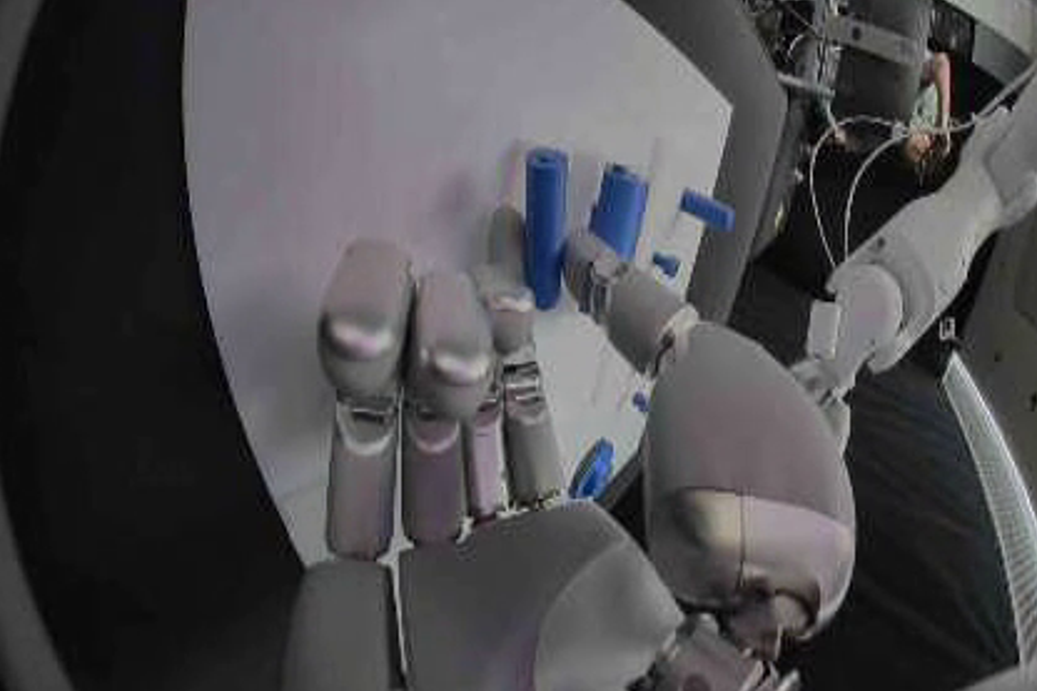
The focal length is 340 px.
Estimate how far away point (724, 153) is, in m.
0.291
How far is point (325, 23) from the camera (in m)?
0.065
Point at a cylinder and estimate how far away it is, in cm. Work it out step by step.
Pixel: (621, 205)
Endpoints: (596, 204), (644, 218)
Apparent size = √((644 − 596)² + (218 − 204)²) = 50 px
True size ≈ 2.4 cm
Distance from the camera = focal length × true size / apparent size = 340 × 2.4 / 50 = 16.3 cm
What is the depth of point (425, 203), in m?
0.108
